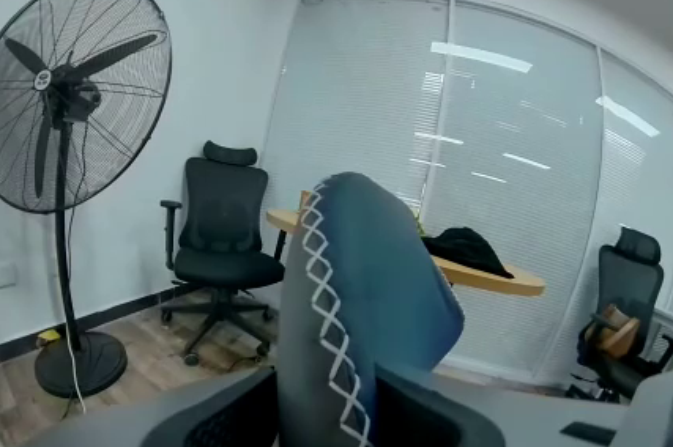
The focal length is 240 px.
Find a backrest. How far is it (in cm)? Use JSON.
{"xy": [223, 192], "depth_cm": 132.7}
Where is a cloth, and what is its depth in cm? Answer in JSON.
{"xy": [461, 246], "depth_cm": 50.2}
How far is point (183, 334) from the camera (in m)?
1.116
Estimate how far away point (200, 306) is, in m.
1.249
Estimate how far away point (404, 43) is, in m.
1.128
